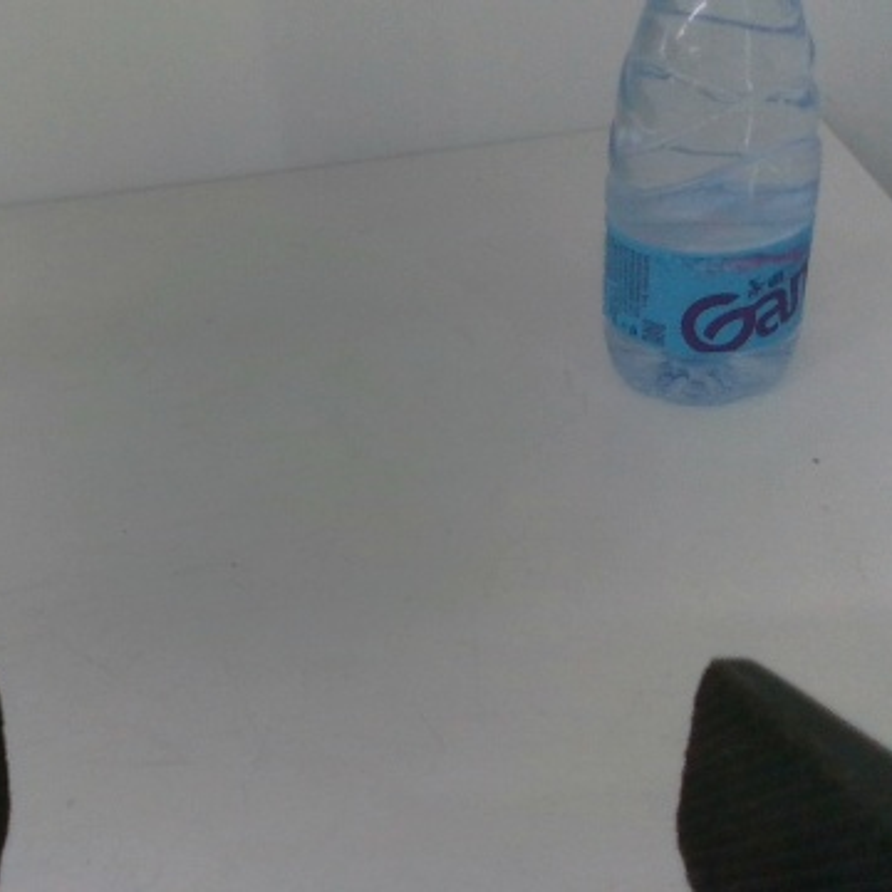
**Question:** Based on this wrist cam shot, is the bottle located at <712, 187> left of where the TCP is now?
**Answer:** Nope.

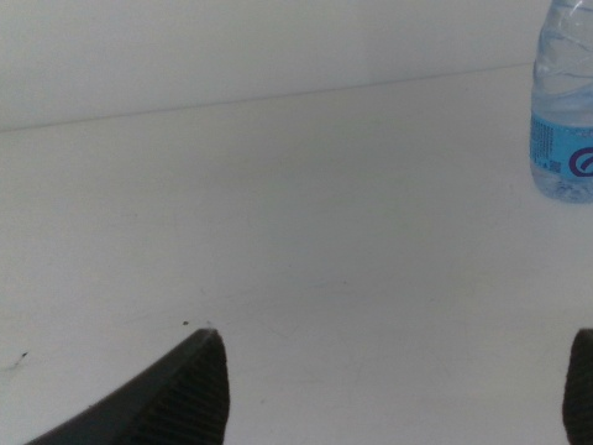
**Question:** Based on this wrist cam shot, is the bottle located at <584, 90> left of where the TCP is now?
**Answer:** Nope.

